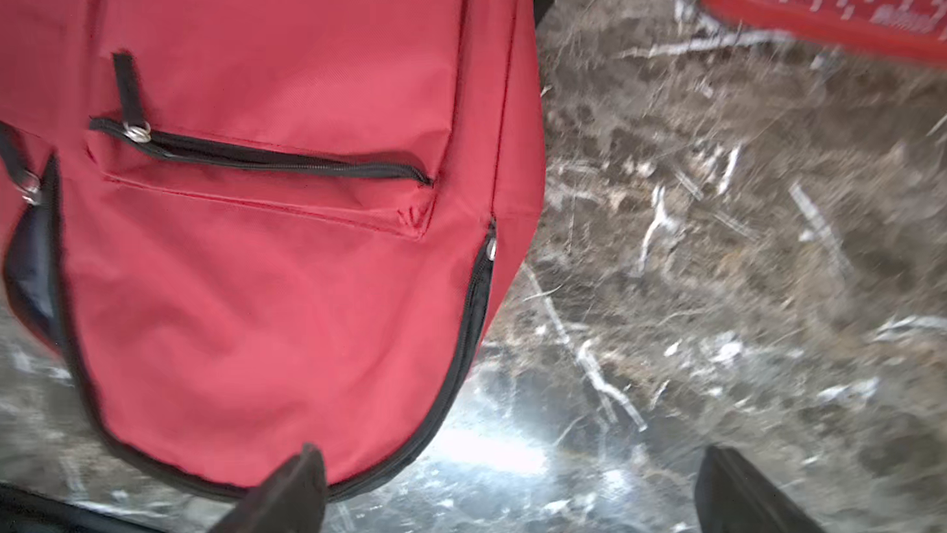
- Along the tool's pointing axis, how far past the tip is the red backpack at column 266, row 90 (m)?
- 0.227 m.
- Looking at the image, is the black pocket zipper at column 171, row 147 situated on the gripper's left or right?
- Left.
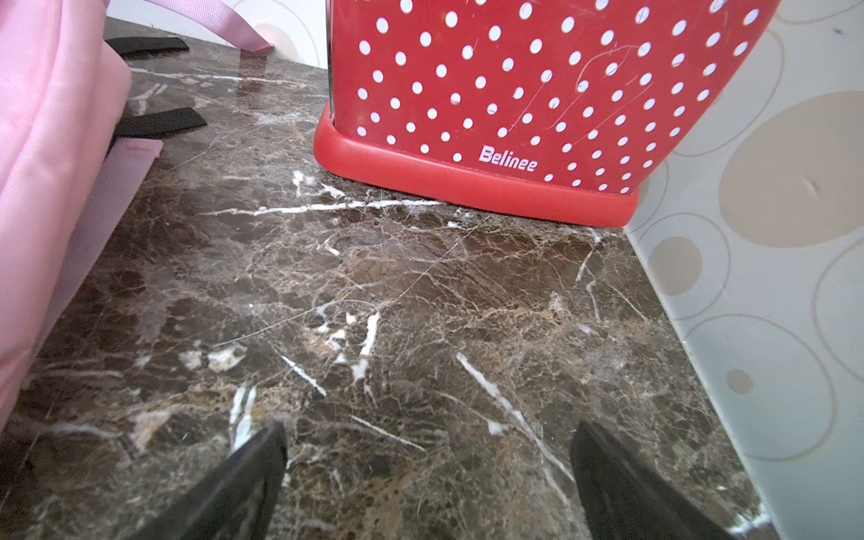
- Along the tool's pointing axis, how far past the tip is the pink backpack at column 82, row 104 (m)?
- 0.090 m.
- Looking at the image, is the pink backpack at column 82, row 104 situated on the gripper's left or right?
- Left.
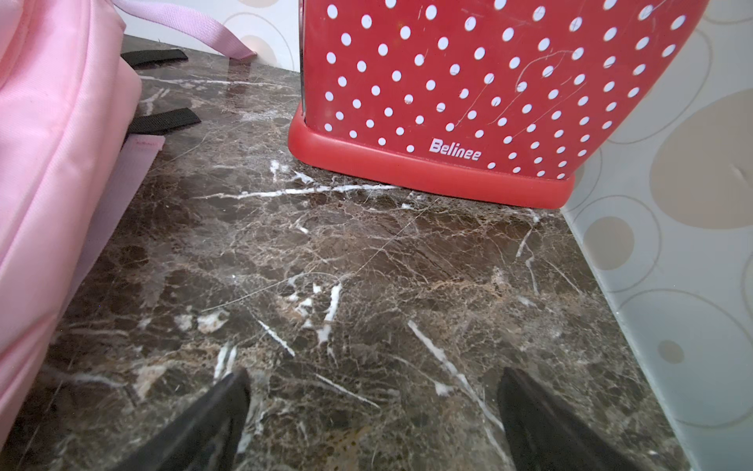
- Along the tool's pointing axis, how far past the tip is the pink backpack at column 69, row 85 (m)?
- 0.094 m.
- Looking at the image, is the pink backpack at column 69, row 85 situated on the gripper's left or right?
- Left.
